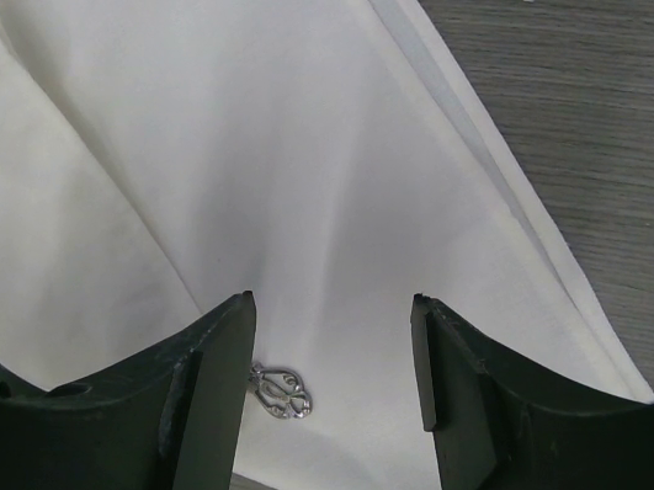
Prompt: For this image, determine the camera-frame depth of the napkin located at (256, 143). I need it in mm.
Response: about 245 mm

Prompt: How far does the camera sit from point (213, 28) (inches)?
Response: about 9.8 in

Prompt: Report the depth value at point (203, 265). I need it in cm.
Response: about 25.4 cm

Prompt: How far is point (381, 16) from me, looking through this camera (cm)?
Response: about 22.7 cm

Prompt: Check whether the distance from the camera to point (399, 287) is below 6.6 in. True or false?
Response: false

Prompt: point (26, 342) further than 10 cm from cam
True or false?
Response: true

